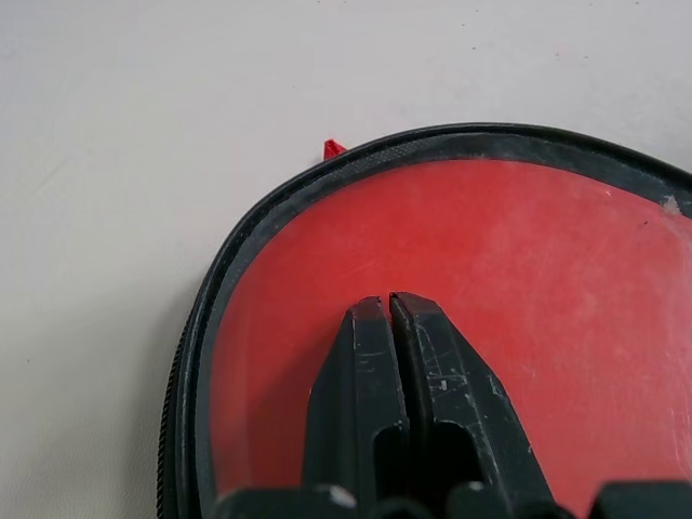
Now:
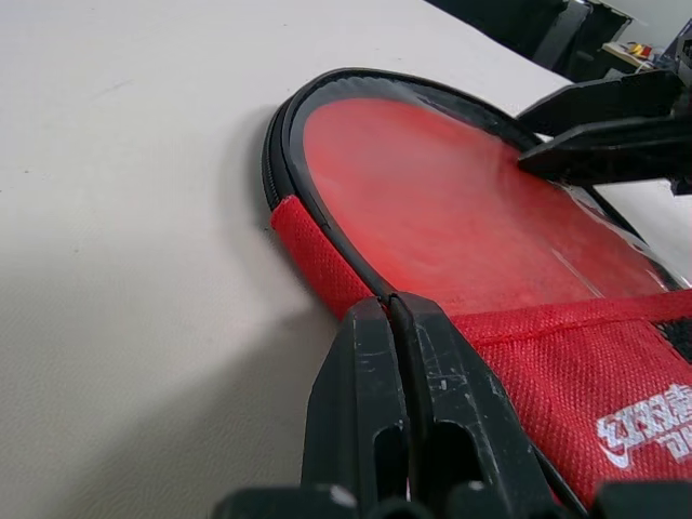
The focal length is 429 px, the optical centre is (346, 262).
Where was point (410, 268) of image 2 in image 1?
[370, 226]
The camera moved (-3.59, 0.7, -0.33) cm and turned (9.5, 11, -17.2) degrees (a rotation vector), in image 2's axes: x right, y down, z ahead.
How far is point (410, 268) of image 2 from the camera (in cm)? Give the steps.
Match in image 1: (370, 226)
Lens distortion: small
Without the rotation = (370, 226) rotated by (-9.5, -11, 17.2) degrees = (287, 293)
Shift in x = 287 - 410 = -123 px
Pixels from centre = 287 - 346 = -59 px
Depth = (focal length * move right - pixels from centre * move ahead) / shift = (429 * (-3.59) - (-59) * (-0.33)) / (-123) = (-1540.11 - 19.47) / (-123) = -1559.58 / (-123) = 12.7 cm
